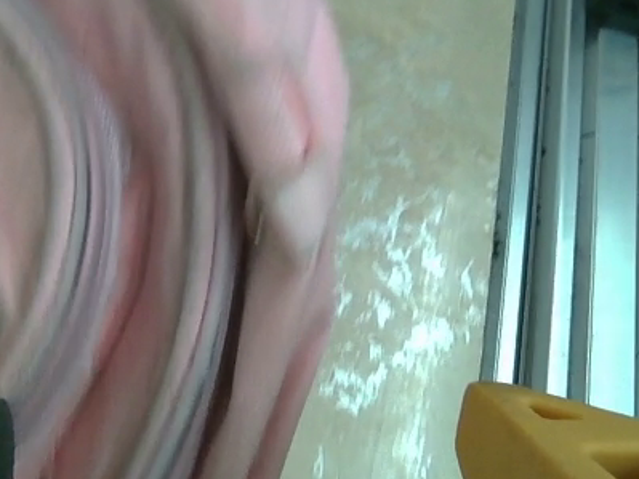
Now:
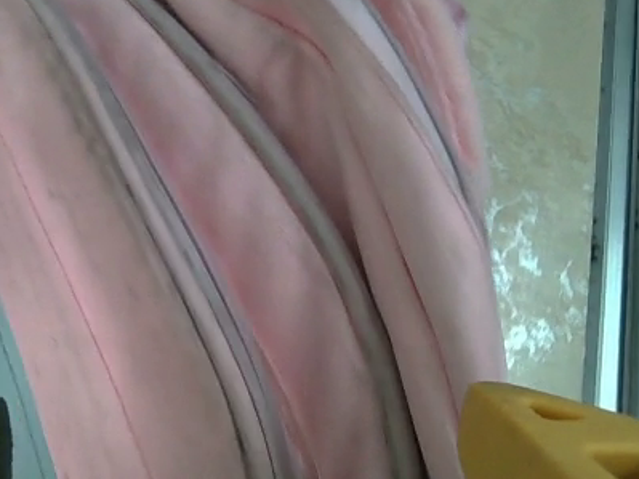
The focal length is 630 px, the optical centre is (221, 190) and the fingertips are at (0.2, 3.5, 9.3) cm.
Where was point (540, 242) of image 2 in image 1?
[444, 241]
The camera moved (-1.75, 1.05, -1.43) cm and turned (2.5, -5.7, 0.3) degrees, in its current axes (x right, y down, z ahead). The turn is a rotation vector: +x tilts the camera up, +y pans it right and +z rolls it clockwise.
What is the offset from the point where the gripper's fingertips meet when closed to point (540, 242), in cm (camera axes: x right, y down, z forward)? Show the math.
Match in image 1: (444, 241)
Lens distortion: small
Corrected for the turn = (444, 241) rotated by (-2.5, 5.7, -0.3) degrees = (519, 270)
Parallax in y = 270 - 242 = 28 px
Pixels from centre = 270 - 190 = 80 px
Depth = (focal length * move down - pixels from centre * move ahead) / parallax = (630 * 1.05 - 80 * (-1.43)) / 28 = (661.5 - (-114.4)) / 28 = 775.9 / 28 = 27.7 cm
Right of the camera = (x - centre x) * depth / focal length = (540 - 221) * 27.7 / 630 = 14.0 cm
Down from the camera = (y - centre y) * depth / focal length = (242 - 190) * 27.7 / 630 = 2.3 cm
From the fingertips = (right, down, depth) - fingertips = (14.0, 2.3, 27.7) - (0.2, 3.5, 9.3) = (13.8, -1.2, 18.4) cm
Between the fingers? no
